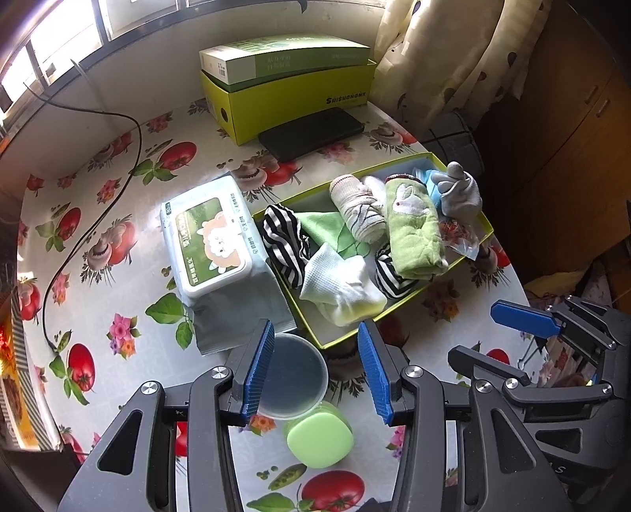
Q1. depth of the point at (487, 128) relative to the striped cloth at (284, 244), how much more
A: 40.1 centimeters
B: 19.8 centimeters
A1. A

Q2. Camera-to-black phone at (312, 132) range?
A: 73.1 centimeters
B: 33.8 centimeters
A2. B

Q3. Length of the straight line joining the black phone at (312, 132) and the green case at (320, 437)?
A: 55.3 centimeters
B: 38.6 centimeters
A3. B

Q4. Which has the lower depth value, the yellow-green box at (292, 99) or the green case at (320, 437)?
A: the green case
B: the yellow-green box
A4. A

Q5. Find the distance between the rolled beige sock at (361, 213) and the camera.
A: 23.7 centimeters
B: 11.4 centimeters
A5. A

Q6. what depth is the shallow green tray at (410, 294) at
A: 125.0 centimeters
B: 24.4 centimeters
C: 72.5 centimeters
D: 42.1 centimeters
A6. B

Q7. How much further from the lens than the point at (434, 405) is the green rabbit towel at (414, 232)?
A: 7.9 centimeters
B: 34.8 centimeters
C: 73.1 centimeters
D: 16.6 centimeters
A7. D

